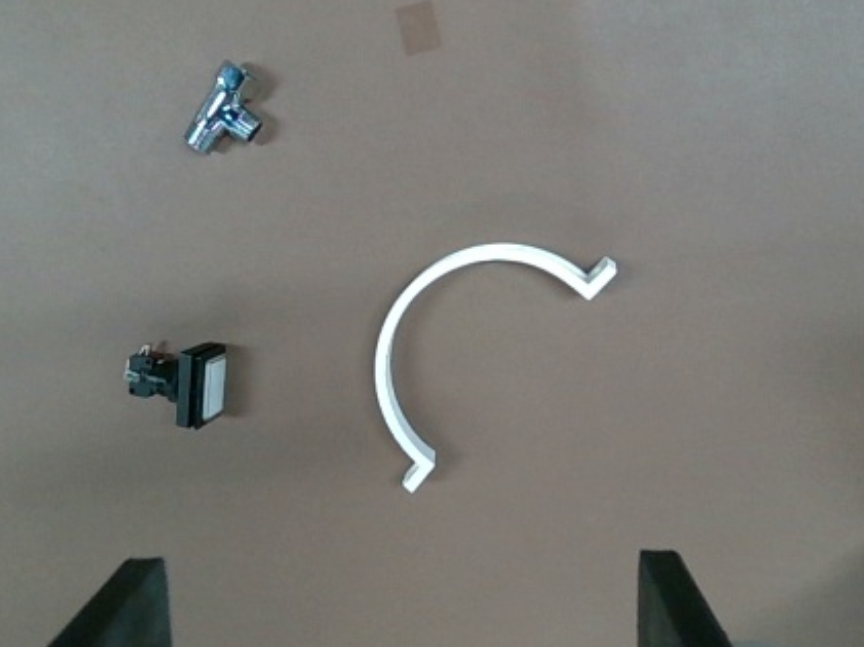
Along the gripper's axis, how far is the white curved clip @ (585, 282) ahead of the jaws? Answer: 332mm
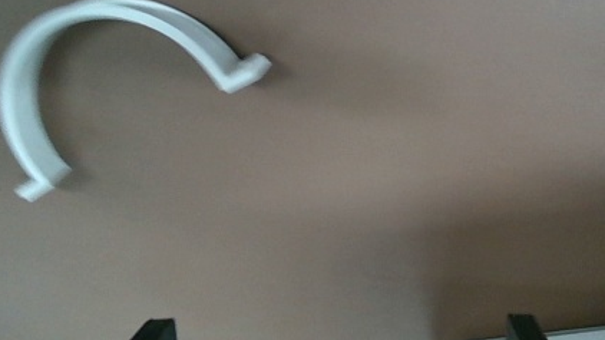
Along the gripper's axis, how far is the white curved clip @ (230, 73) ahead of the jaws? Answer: 182mm
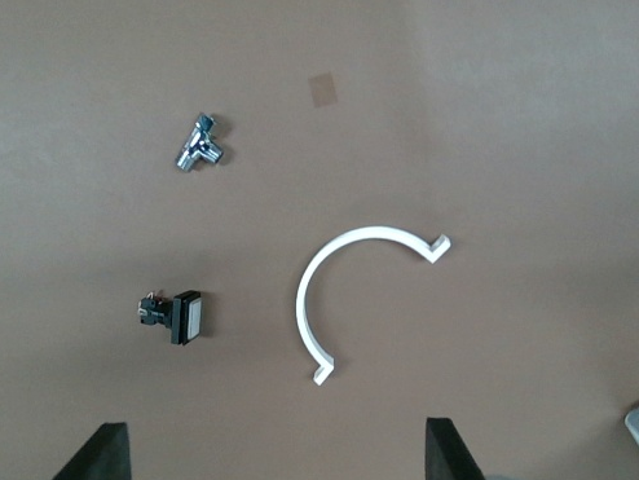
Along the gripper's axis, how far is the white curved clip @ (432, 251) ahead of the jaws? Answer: 325mm
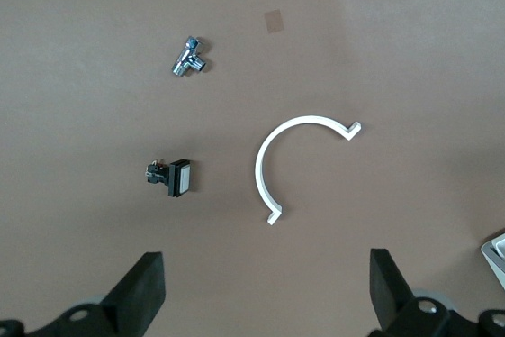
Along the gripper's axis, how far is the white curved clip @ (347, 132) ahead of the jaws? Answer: 332mm
